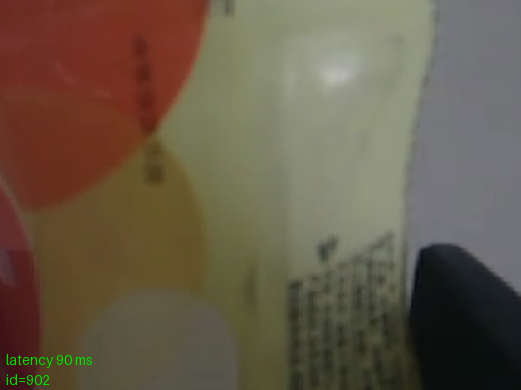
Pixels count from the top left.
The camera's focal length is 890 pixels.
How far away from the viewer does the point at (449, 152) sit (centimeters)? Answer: 39.2
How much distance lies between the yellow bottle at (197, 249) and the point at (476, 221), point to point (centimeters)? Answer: 32.0
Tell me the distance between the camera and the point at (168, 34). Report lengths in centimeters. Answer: 8.1
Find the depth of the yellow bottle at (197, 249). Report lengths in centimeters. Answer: 8.9
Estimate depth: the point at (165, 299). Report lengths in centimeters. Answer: 9.1
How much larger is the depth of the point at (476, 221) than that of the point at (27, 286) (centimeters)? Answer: 30.1
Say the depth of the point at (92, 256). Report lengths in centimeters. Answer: 9.0
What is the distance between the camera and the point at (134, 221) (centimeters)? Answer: 8.8
